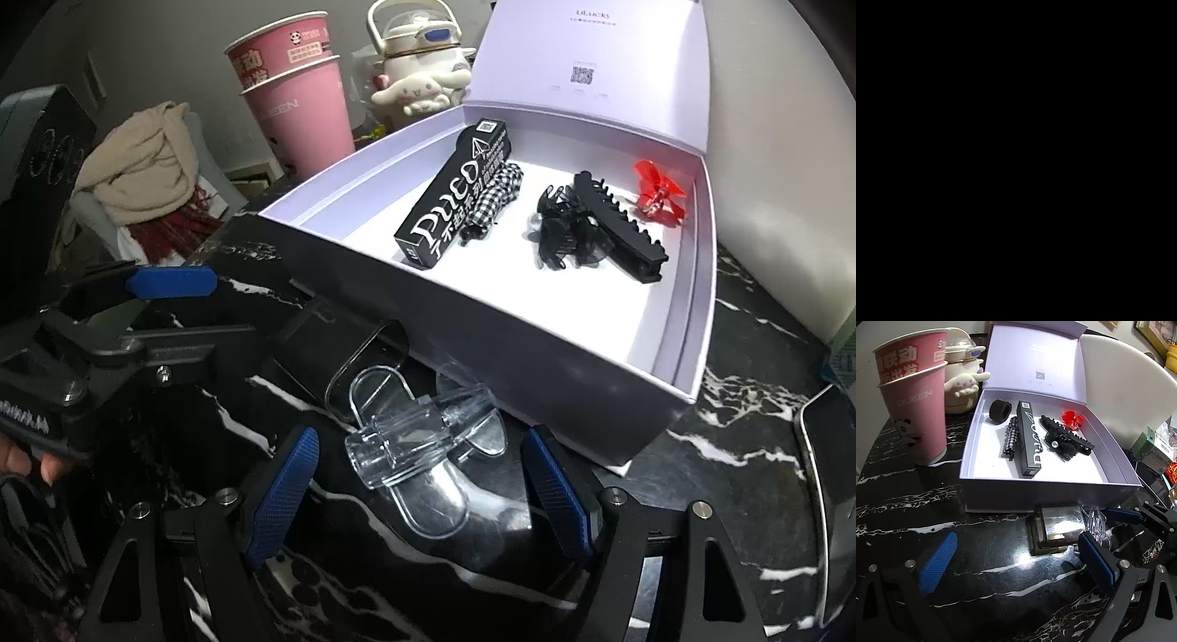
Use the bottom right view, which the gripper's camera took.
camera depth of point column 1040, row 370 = 0.25 m
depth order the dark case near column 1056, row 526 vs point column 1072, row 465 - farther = Point column 1072, row 465
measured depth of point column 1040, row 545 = 0.13 m
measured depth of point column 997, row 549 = 0.14 m
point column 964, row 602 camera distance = 0.10 m
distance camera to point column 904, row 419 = 0.12 m
